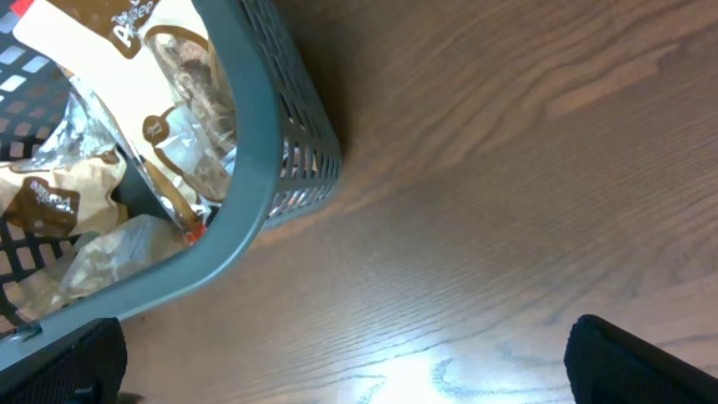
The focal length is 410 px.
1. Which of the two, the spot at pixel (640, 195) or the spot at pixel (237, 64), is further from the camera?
spot at pixel (640, 195)
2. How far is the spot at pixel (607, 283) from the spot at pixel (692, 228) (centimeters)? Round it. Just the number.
8
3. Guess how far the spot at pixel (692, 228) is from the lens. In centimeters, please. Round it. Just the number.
36
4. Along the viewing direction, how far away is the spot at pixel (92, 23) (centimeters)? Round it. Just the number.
28
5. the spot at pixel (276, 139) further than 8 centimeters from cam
yes
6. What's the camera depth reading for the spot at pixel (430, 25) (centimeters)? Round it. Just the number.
41
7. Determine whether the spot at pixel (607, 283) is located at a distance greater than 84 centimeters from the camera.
no
